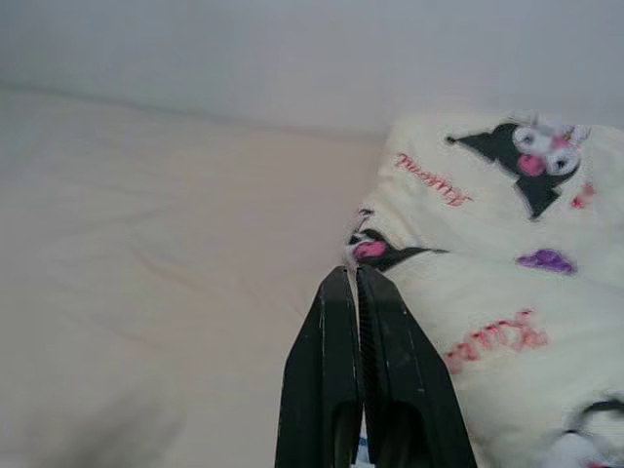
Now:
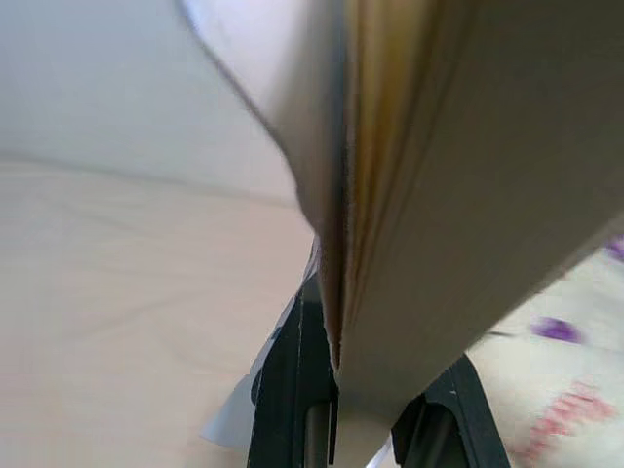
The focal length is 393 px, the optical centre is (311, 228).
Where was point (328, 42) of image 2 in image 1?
out of view
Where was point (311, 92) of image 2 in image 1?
out of view
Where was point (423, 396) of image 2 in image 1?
on the gripper
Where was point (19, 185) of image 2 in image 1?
[50, 120]
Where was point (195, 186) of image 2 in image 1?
[194, 113]
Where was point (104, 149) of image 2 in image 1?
[116, 83]
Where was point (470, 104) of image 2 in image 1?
out of view
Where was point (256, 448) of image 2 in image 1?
on the gripper
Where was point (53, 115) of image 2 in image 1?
[72, 55]
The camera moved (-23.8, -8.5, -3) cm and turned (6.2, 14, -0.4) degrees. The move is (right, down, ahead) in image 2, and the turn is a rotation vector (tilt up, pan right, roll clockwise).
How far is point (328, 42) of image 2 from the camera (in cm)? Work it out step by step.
Same point in image 1: out of view, so can't triangulate
Depth by eye ≈ 5.6 cm
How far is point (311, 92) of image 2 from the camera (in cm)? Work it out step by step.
Same point in image 1: out of view, so can't triangulate
Depth by eye ≈ 5.9 cm
